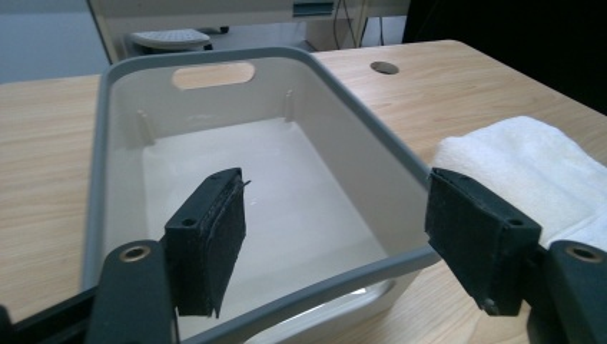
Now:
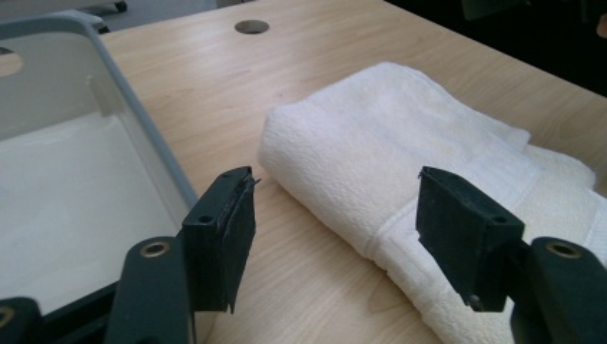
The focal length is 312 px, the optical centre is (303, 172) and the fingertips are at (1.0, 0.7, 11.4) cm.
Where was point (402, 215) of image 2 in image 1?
[566, 235]
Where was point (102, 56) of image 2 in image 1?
[327, 80]
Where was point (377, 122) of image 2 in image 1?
[528, 163]
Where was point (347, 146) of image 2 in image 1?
[514, 176]
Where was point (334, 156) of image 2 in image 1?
[504, 182]
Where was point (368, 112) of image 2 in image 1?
[519, 154]
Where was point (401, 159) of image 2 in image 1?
[559, 194]
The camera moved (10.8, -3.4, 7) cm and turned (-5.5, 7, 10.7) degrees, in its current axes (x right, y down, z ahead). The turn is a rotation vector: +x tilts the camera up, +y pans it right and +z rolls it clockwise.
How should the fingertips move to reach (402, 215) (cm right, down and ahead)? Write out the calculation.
Match in image 1: (566, 235)
Lens distortion: small
Without the rotation = (566, 235) rotated by (5.5, -7, -10.7) degrees = (509, 159)
Parallax in x = 509 - 402 = 107 px
Pixels from centre = 509 - 303 = 206 px
Depth = (focal length × move right - pixels from centre × move ahead) / parallax = (312 × 10.8 - 206 × 7) / 107 = (3369.6 - 1442) / 107 = 1927.6 / 107 = 18.0 cm
Right of the camera = (x - centre x) × depth / focal length = (402 - 303) × 18.0 / 312 = 5.7 cm
Down from the camera = (y - centre y) × depth / focal length = (215 - 172) × 18.0 / 312 = 2.5 cm
From the fingertips = (right, down, depth) - fingertips = (5.7, 2.5, 18.0) - (1.0, 0.7, 11.4) = (4.7, 1.8, 6.6) cm
Is that point where the fingertips would close? no
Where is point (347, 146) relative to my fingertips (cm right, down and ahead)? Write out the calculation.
Match in image 1: (514, 176)
Lens distortion: small
Without the rotation = (514, 176) rotated by (5.5, -7, -10.7) degrees = (459, 113)
Parallax in x = 459 - 347 = 112 px
Pixels from centre = 459 - 303 = 156 px
Depth = (focal length × move right - pixels from centre × move ahead) / parallax = (312 × 10.8 - 156 × 7) / 112 = (3369.6 - 1092) / 112 = 2277.6 / 112 = 20.3 cm
Right of the camera = (x - centre x) × depth / focal length = (347 - 303) × 20.3 / 312 = 2.9 cm
Down from the camera = (y - centre y) × depth / focal length = (146 - 172) × 20.3 / 312 = -1.7 cm
From the fingertips = (right, down, depth) - fingertips = (2.9, -1.7, 20.3) - (1.0, 0.7, 11.4) = (1.9, -2.4, 8.9) cm
Is that point where the fingertips would close? no
